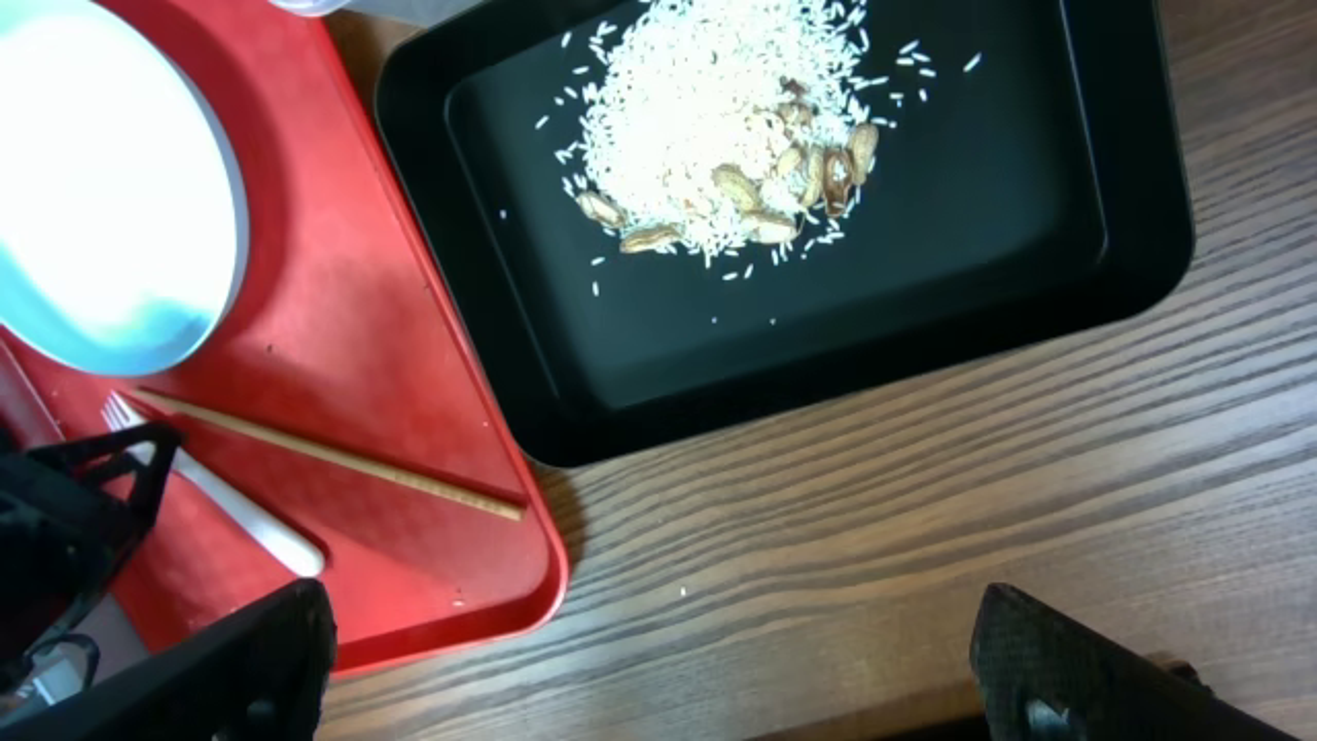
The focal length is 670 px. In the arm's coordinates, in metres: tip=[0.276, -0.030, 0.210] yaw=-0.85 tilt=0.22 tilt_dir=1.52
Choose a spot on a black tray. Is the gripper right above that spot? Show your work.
Black tray: at (1017, 243)
Spot straight below the gripper: (730, 316)
Gap right in the picture ≈ 0.115 m
Gap up in the picture ≈ 0.036 m
Picture right, in the arm's axes = (cos(yaw), sin(yaw)) = (cos(-0.85), sin(-0.85)) = (0.660, -0.751)
Picture up, in the arm's axes = (-sin(yaw), cos(yaw)) = (0.751, 0.660)
Move = gap right × picture right + gap up × picture up = 0.115 × (0.660, -0.751) + 0.036 × (0.751, 0.660) = (0.103, -0.063) m
New position = tip + move = (0.276, -0.030) + (0.103, -0.063) = (0.379, -0.093) m
Distance to move = √(0.103² + (-0.063)²) = 0.121 m
Lined up (within 0.02 m)? 0.121 ≥ 0.02, so no
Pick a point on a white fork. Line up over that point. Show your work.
White fork: at (276, 536)
Spot straight below the gripper: (730, 316)
Gap right in the picture ≈ -0.256 m
Gap up in the picture ≈ -0.140 m
Picture right, in the arm's axes = (cos(yaw), sin(yaw)) = (cos(-0.85), sin(-0.85)) = (0.660, -0.751)
Picture up, in the arm's axes = (-sin(yaw), cos(yaw)) = (0.751, 0.660)
Move = gap right × picture right + gap up × picture up = -0.256 × (0.660, -0.751) + (-0.140) × (0.751, 0.660) = (-0.274, 0.100) m
New position = tip + move = (0.276, -0.030) + (-0.274, 0.100) = (0.002, 0.070) m
Distance to move = √((-0.274)² + 0.100²) = 0.292 m
Lined up before moving (within 0.02 m)? 0.292 ≥ 0.02, so no
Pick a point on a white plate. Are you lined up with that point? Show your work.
White plate: at (120, 182)
Spot straight below the gripper: (730, 316)
Gap right in the picture ≈ -0.313 m
Gap up in the picture ≈ 0.057 m
Picture right, in the arm's axes = (cos(yaw), sin(yaw)) = (cos(-0.85), sin(-0.85)) = (0.660, -0.751)
Picture up, in the arm's axes = (-sin(yaw), cos(yaw)) = (0.751, 0.660)
Move = gap right × picture right + gap up × picture up = -0.313 × (0.660, -0.751) + 0.057 × (0.751, 0.660) = (-0.164, 0.273) m
New position = tip + move = (0.276, -0.030) + (-0.164, 0.273) = (0.112, 0.243) m
Distance to move = √((-0.164)² + 0.273²) = 0.318 m
Lined up (within 0.02 m)? 0.318 ≥ 0.02, so no
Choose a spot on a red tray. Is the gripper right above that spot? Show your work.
Red tray: at (336, 359)
Spot straight below the gripper: (730, 316)
Gap right in the picture ≈ -0.203 m
Gap up in the picture ≈ -0.032 m
Picture right, in the arm's axes = (cos(yaw), sin(yaw)) = (cos(-0.85), sin(-0.85)) = (0.660, -0.751)
Picture up, in the arm's axes = (-sin(yaw), cos(yaw)) = (0.751, 0.660)
Move = gap right × picture right + gap up × picture up = -0.203 × (0.660, -0.751) + (-0.032) × (0.751, 0.660) = (-0.158, 0.131) m
New position = tip + move = (0.276, -0.030) + (-0.158, 0.131) = (0.118, 0.101) m
Distance to move = √((-0.158)² + 0.131²) = 0.205 m
Lined up (within 0.02 m)? 0.205 ≥ 0.02, so no
